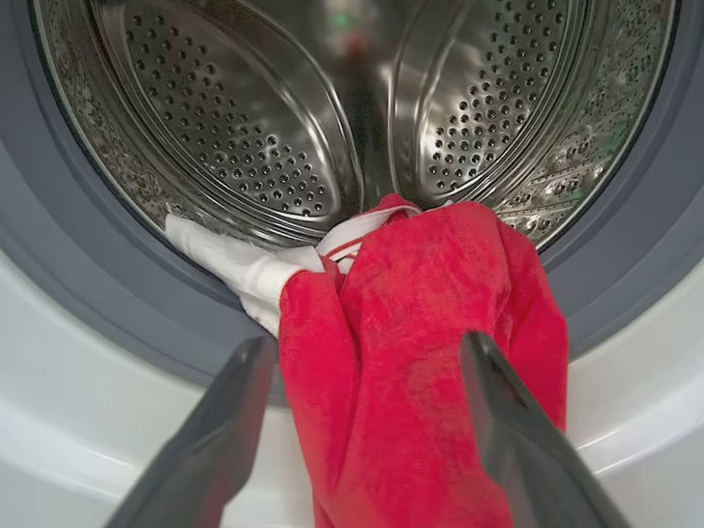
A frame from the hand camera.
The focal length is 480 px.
Need depth of the hanging garment near <419, 313> from the camera. No need to be exact.
Answer:
I'd say 196 mm.
Can you tell me which is farther away, the drum near <245, 121> or the point at <434, 485>?
Answer:
The drum near <245, 121> sits farther back.
dist the hanging garment near <419, 313> to the drum near <245, 121>? No need to be exact.
Answer:
The distance is about 315 mm.
Any idea how far the point at <240, 132> is from the point at <466, 161>? No need to be exact.
Answer:
Somewhere around 218 mm.
